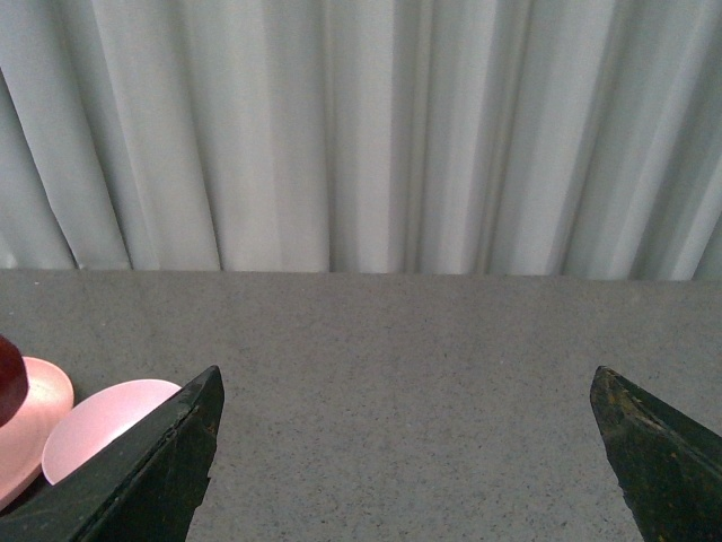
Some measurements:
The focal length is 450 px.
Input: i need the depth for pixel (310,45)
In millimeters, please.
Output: 563 millimeters.
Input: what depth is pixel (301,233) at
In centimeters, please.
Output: 68.8 centimeters.
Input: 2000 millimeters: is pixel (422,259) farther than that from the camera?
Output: No.
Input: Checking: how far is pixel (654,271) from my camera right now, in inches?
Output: 28.8 inches.
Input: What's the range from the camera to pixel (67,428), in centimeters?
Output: 40.3 centimeters.
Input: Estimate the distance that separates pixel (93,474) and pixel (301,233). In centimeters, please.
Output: 63.1 centimeters.
